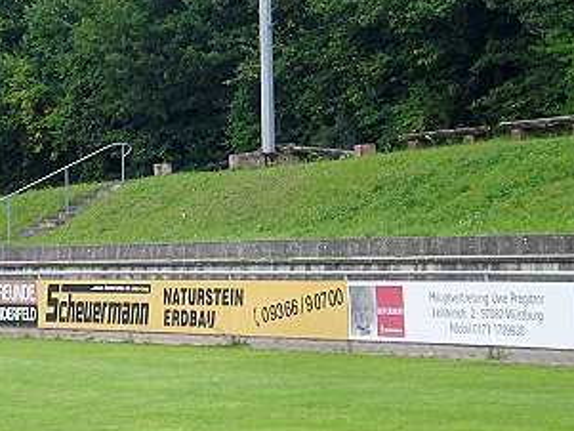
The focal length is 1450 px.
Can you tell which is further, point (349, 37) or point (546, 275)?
point (349, 37)

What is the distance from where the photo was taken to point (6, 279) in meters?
35.5

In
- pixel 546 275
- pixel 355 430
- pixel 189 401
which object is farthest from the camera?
pixel 546 275

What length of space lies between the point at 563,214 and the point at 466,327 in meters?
7.86

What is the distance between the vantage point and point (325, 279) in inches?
1078

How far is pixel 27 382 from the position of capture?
22486 mm

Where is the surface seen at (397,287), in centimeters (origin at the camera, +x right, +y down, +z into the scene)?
(196, 127, 2593)

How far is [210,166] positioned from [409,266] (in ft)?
80.4

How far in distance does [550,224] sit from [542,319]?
310 inches

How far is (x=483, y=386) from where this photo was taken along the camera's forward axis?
2022 cm

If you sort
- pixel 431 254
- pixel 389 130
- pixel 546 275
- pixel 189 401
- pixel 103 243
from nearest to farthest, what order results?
pixel 189 401, pixel 546 275, pixel 431 254, pixel 103 243, pixel 389 130

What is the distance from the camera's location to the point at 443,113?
50367mm

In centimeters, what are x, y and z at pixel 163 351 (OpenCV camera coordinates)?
(-242, 267, 2832)

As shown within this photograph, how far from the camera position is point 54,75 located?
64926 mm

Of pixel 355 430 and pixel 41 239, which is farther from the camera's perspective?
pixel 41 239

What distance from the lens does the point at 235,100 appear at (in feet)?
185

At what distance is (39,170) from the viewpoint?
223 feet

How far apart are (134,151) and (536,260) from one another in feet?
113

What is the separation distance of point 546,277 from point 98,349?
10.1 m

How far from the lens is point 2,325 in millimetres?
35538

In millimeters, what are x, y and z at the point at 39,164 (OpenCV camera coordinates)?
(-11709, -2383, 67977)

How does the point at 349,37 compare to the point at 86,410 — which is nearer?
the point at 86,410

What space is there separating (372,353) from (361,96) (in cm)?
2740
